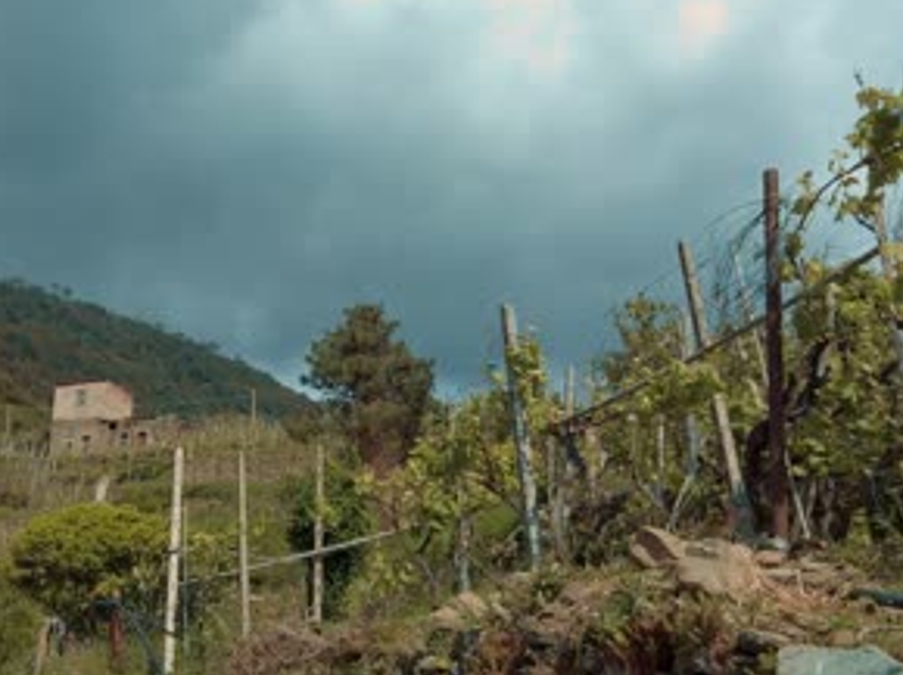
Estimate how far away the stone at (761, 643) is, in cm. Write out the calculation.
Edges: (735, 640), (789, 643)
Real span ≈ 16.2 cm
Apparent span = sqrt((789 - 735)^2 + (643 - 640)^2) = 54 px
Focal length ≈ 1170 px
Distance from the camera = focal length * real span / apparent span = 1170 * 16.2 / 54 = 351.0 cm
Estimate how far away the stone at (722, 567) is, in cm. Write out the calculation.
Edges: (673, 564), (760, 572)
Real span ≈ 30.2 cm
Apparent span = sqrt((760 - 673)^2 + (572 - 564)^2) = 87 px
Distance from the camera = focal length * real span / apparent span = 1170 * 30.2 / 87 = 406.1 cm
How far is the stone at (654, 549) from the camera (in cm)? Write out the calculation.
Edges: (628, 546), (686, 546)
Real span ≈ 23.7 cm
Apparent span = 686 - 628 = 58 px
Distance from the camera = focal length * real span / apparent span = 1170 * 23.7 / 58 = 478.1 cm
